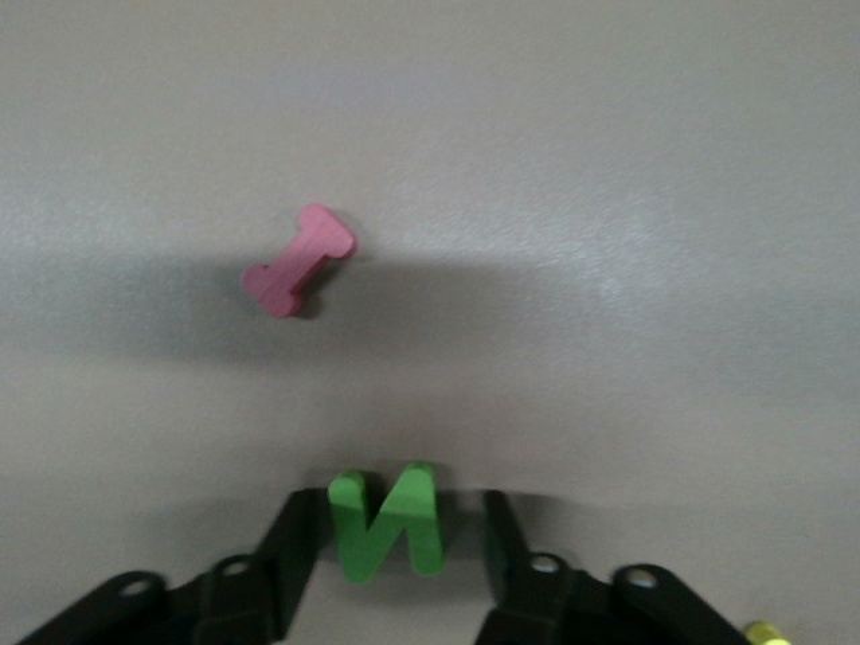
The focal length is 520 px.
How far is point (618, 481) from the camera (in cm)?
14.8
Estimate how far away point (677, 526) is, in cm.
14.9
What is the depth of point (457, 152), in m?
0.145
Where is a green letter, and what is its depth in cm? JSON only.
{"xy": [366, 543], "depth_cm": 14.4}
